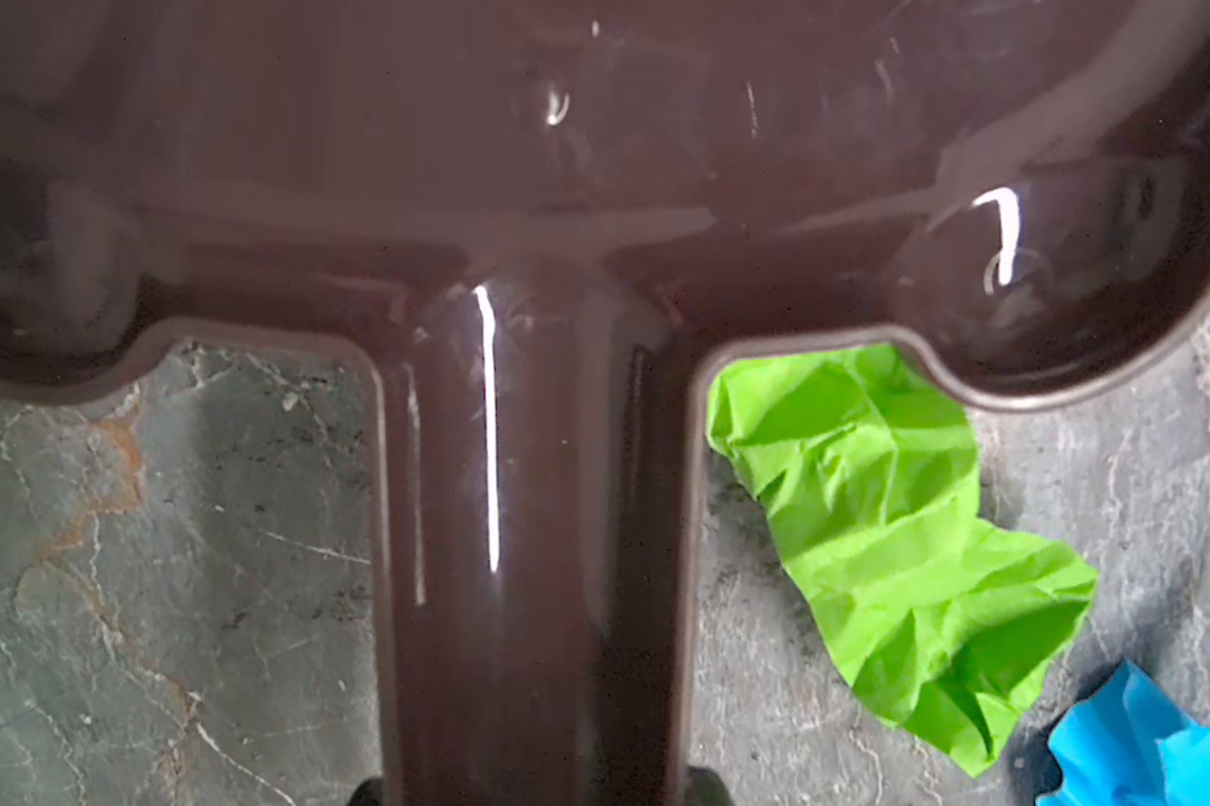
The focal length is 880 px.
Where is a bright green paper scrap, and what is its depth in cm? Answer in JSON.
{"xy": [876, 498], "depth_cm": 12.5}
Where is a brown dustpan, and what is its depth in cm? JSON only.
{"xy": [876, 50], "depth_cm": 8.6}
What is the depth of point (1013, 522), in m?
0.149
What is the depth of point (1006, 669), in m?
0.141
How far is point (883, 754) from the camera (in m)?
0.166
